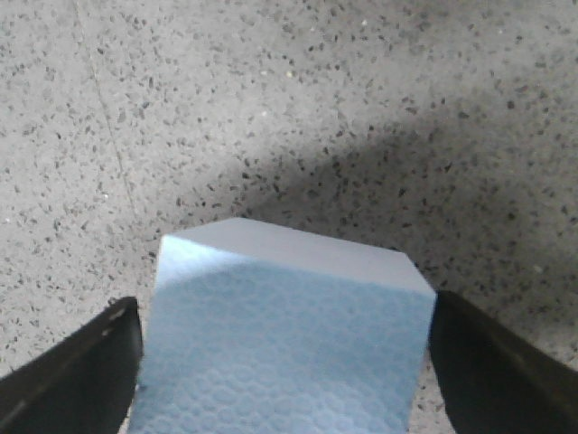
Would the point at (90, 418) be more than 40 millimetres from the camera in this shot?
Yes.

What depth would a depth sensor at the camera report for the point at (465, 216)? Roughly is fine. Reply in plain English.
The distance from the camera to the point at (465, 216) is 146 millimetres.

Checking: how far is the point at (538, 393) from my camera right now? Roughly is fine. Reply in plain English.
The depth at the point at (538, 393) is 73 millimetres.

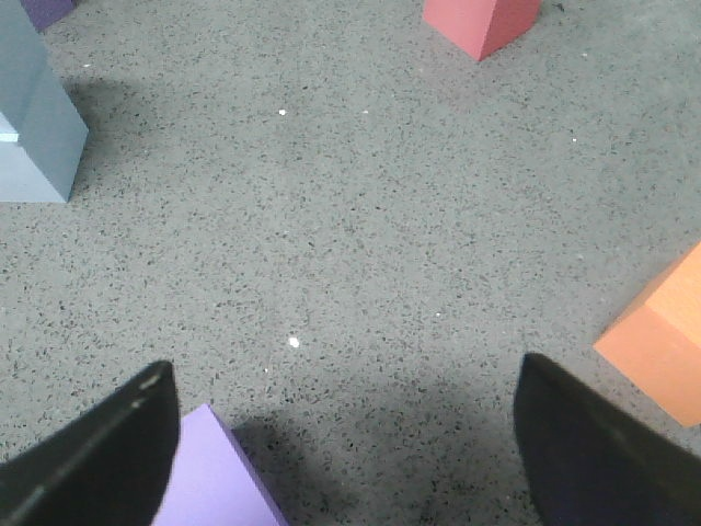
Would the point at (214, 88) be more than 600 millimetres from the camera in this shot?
No.

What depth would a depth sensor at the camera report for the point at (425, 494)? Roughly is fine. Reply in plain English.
The distance from the camera to the point at (425, 494) is 265 millimetres.

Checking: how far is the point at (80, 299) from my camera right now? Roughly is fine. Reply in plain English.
The depth at the point at (80, 299) is 309 millimetres.

